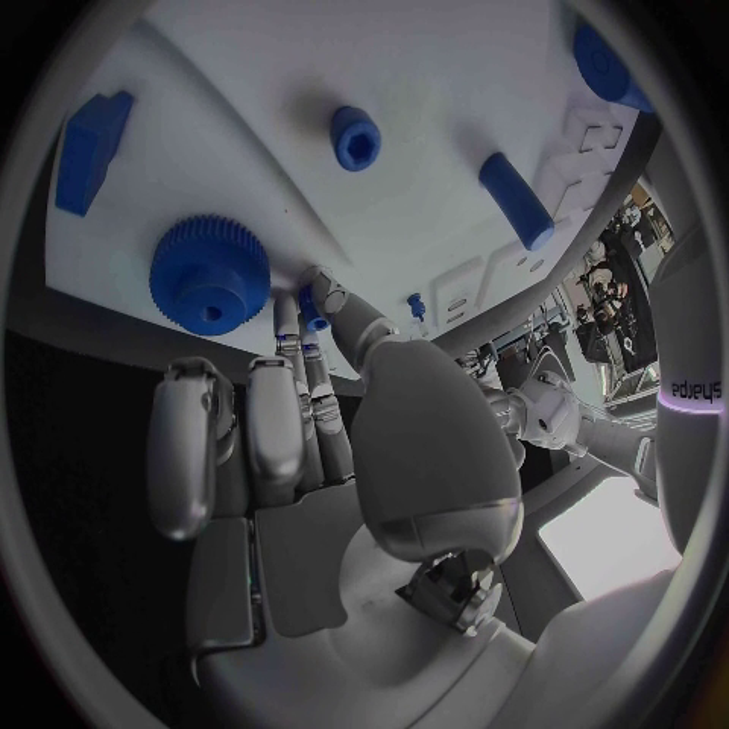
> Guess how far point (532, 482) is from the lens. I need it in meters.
2.180 m
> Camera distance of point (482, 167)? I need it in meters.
0.067 m
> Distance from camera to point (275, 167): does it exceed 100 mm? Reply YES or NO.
NO
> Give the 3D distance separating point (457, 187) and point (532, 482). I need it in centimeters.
358.9 cm
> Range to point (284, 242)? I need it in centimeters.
9.0 cm
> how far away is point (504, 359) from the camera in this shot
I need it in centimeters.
131.0 cm
